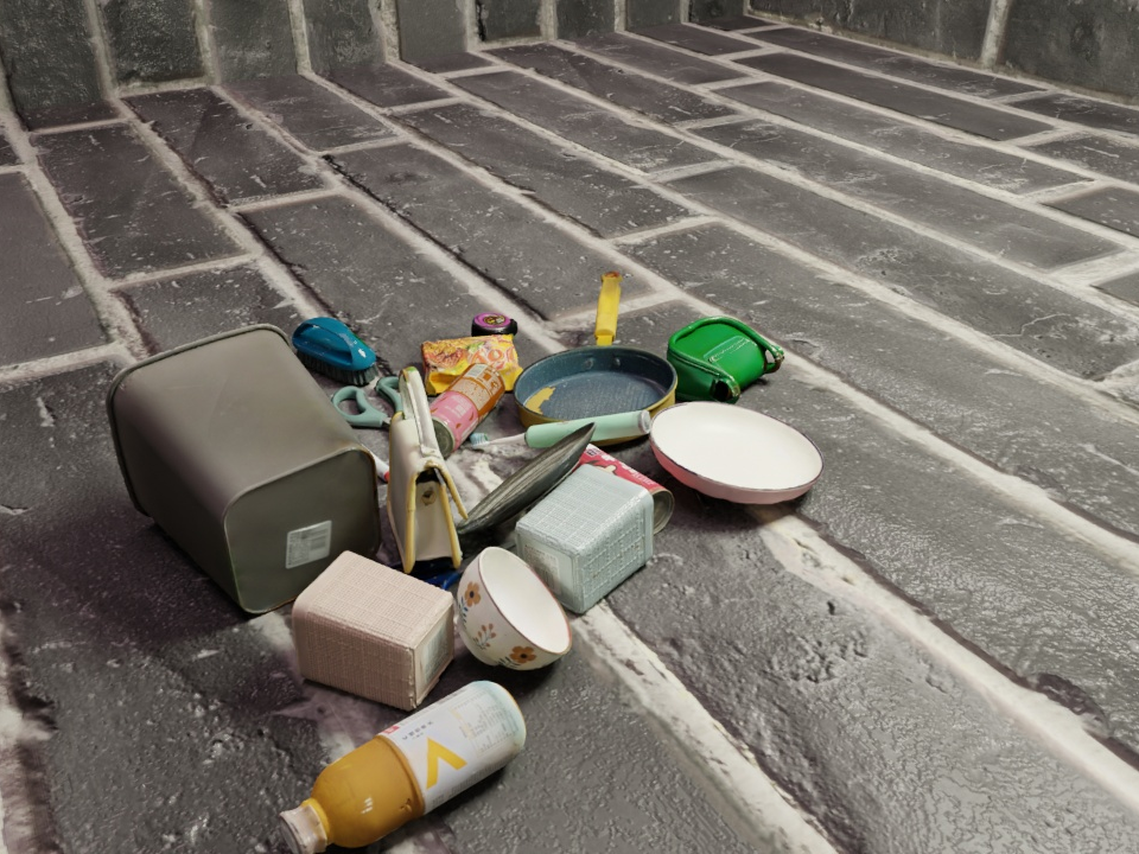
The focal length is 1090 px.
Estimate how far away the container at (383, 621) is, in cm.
92.8
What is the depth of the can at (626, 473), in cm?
114.4
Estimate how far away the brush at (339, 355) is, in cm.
141.7
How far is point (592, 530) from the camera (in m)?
0.991
